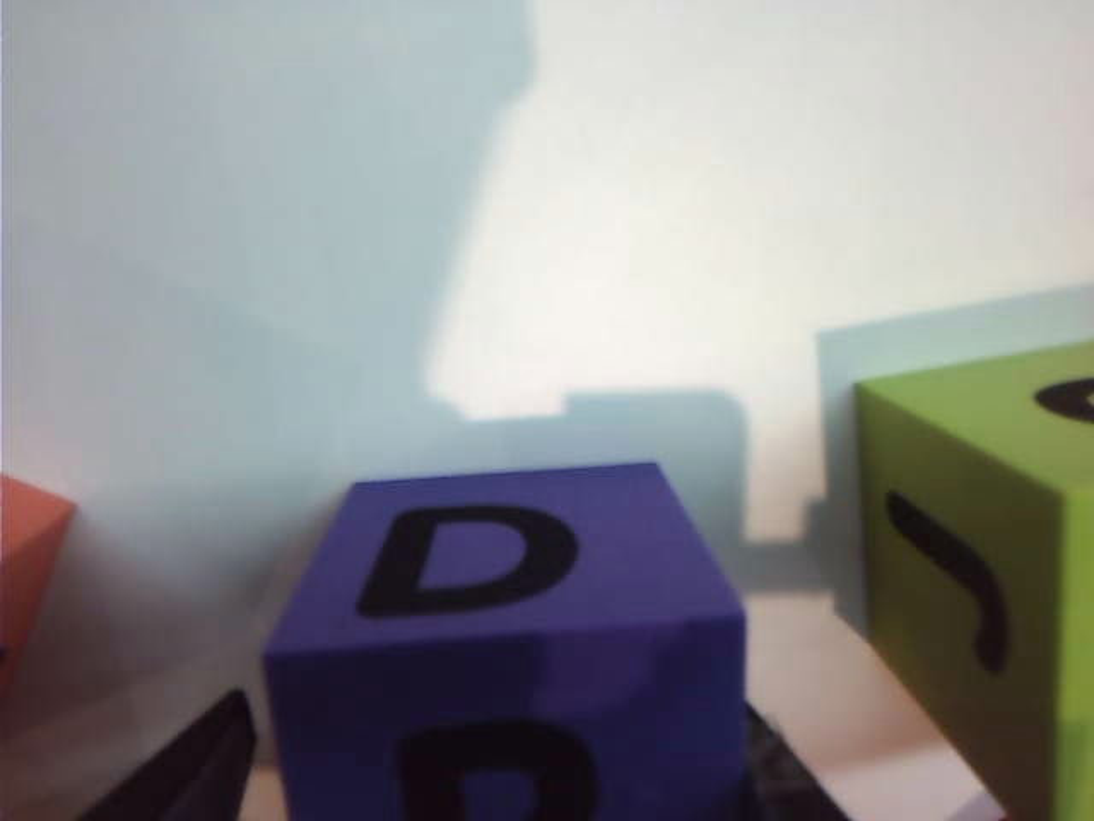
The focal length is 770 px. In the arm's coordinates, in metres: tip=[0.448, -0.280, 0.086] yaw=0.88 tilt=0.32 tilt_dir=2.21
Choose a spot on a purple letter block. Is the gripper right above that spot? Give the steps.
Purple letter block: at (498, 599)
Where the gripper would land: (485, 723)
Error right in the image: about 0.001 m
Error up in the image: about 0.018 m
Image right, in the arm's axes = (cos(yaw), sin(yaw)) = (cos(0.88), sin(0.88)) = (0.637, 0.771)
Image up, in the arm's axes = (-sin(yaw), cos(yaw)) = (-0.771, 0.637)
Move = error right * image right + error up * image up = 0.001 * (0.637, 0.771) + 0.018 * (-0.771, 0.637) = (-0.013, 0.012) m
Target = tip + move = (0.448, -0.280) + (-0.013, 0.012) = (0.435, -0.268) m
Distance to move = sqrt((-0.013)^2 + 0.012^2) = 0.018 m
Lined up (within 0.02 m)? 0.018 < 0.02, so yes
